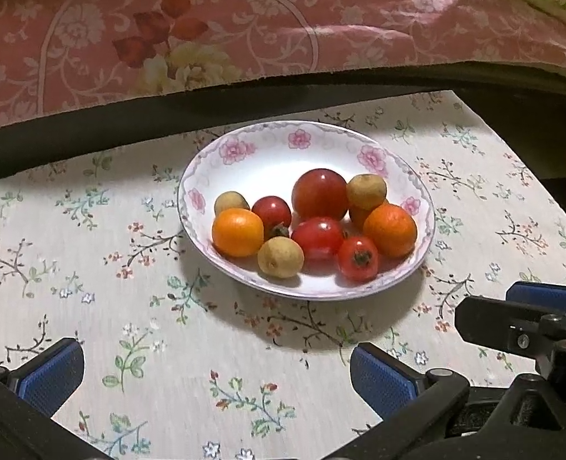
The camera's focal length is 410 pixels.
Q: How far is the white flowered bowl at (277, 141) from where the picture was taken?
A: About 35.3 centimeters from the camera.
Q: How far is the pink floral quilt at (166, 36) from where the picture was taken?
A: About 31.5 centimeters from the camera.
Q: How far is the tablecloth at (27, 264) from where the picture was taken?
A: About 26.5 centimeters from the camera.
Q: How far is pixel (22, 149) from where the picture was taken?
A: About 32.4 centimeters from the camera.
